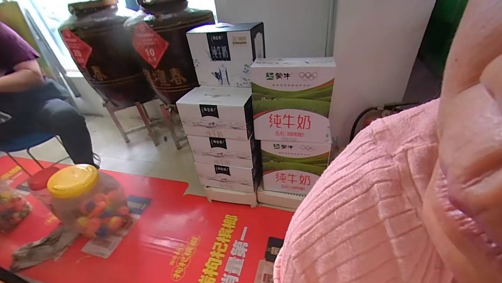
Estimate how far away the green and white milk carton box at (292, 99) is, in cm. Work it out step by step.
Endpoints: (251, 98), (331, 98)
True size ≈ 28.8 cm
Size in pixels = 331 - 251 = 80 px
Focal length ≈ 220 px
Depth = focal length · true size / size in pixels = 220 · 28.8 / 80 = 79.2 cm
